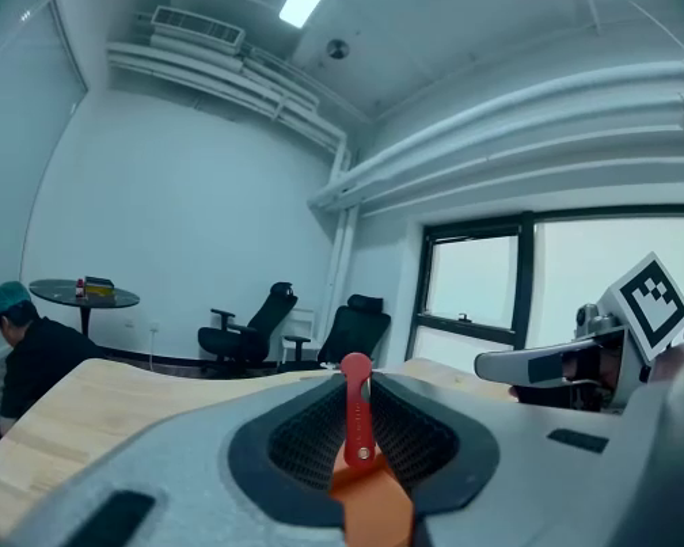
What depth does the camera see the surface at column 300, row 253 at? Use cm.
Maybe 229.5cm.
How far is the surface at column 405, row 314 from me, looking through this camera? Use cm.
Roughly 173.2cm from the viewpoint.
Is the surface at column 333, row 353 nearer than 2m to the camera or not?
Yes.
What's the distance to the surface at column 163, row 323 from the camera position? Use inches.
Roughly 59.4in.
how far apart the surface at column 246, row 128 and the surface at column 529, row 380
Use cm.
My estimate is 270.7cm.
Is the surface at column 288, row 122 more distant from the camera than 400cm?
No.
